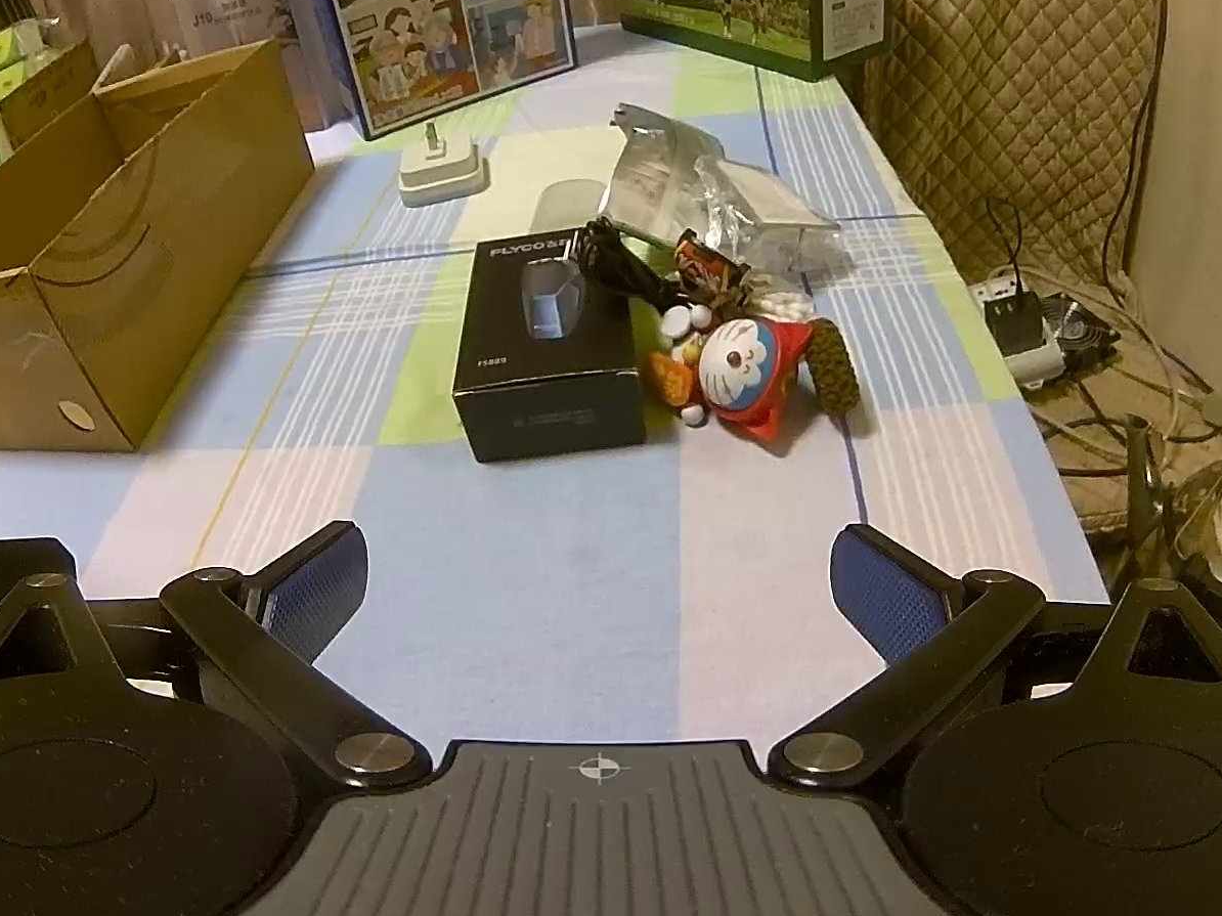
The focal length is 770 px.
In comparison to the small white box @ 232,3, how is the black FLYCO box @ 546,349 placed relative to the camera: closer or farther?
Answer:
closer
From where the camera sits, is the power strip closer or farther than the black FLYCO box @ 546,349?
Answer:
farther
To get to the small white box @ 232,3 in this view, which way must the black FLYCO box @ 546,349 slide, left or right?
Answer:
left
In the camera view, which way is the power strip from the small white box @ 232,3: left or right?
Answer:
right
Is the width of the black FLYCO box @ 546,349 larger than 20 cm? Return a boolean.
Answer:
false
